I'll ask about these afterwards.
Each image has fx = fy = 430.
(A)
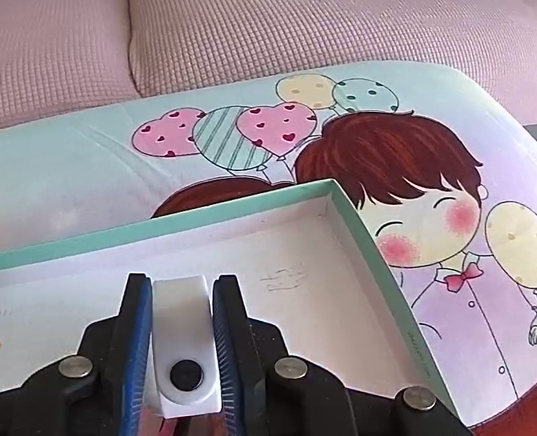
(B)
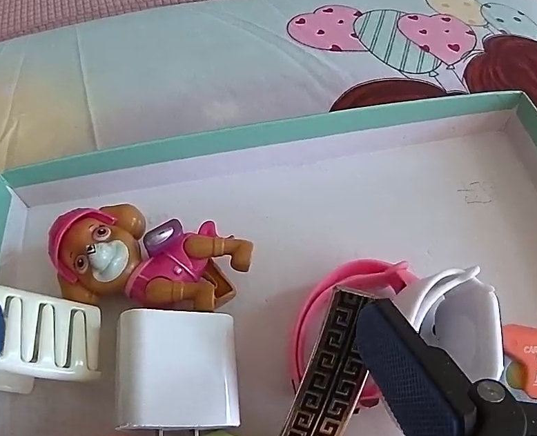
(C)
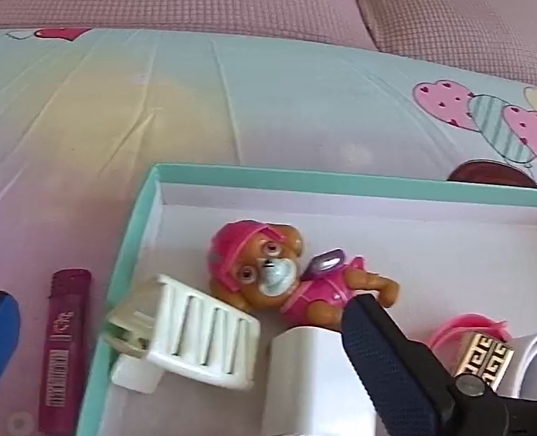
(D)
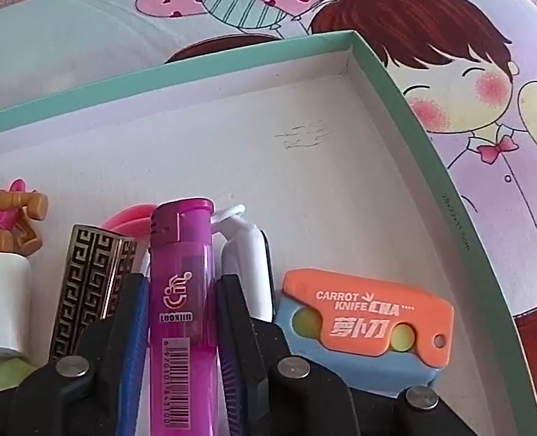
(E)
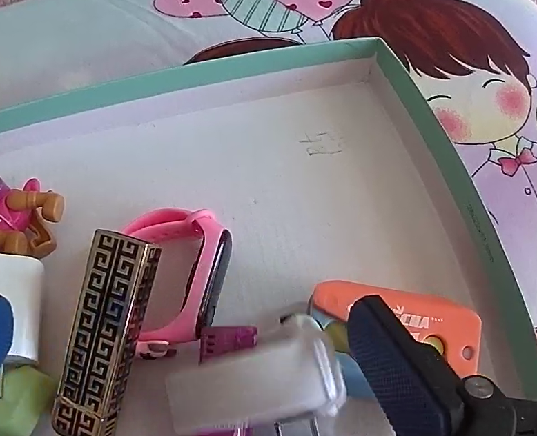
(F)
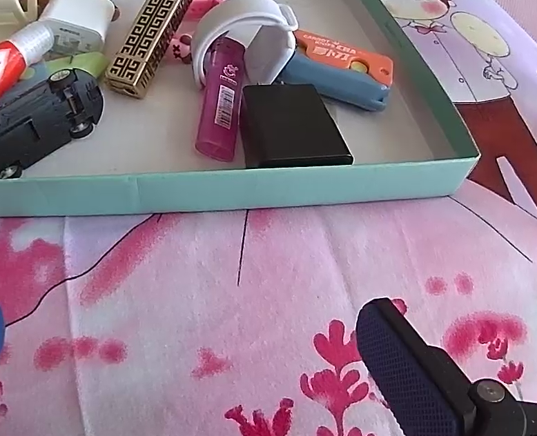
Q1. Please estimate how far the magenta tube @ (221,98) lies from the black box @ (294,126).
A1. ~1.8 inches.

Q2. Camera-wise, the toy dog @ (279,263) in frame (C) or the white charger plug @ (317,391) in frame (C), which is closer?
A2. The white charger plug.

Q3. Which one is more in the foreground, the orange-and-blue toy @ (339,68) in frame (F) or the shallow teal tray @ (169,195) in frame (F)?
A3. The shallow teal tray.

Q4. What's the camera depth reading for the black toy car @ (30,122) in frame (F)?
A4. ~6.6 inches.

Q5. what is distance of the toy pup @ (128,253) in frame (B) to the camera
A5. ~6.3 inches.

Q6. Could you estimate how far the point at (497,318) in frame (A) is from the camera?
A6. ~8.6 inches.

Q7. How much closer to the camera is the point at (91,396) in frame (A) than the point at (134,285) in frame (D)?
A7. 1.3 inches.

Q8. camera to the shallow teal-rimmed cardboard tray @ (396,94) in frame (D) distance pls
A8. ~7.7 inches.

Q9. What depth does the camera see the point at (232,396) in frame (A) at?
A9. ~3.4 inches.

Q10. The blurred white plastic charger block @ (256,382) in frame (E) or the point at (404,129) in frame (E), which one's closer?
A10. The blurred white plastic charger block @ (256,382) in frame (E).

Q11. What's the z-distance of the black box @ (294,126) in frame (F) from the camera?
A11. ~7.2 inches.

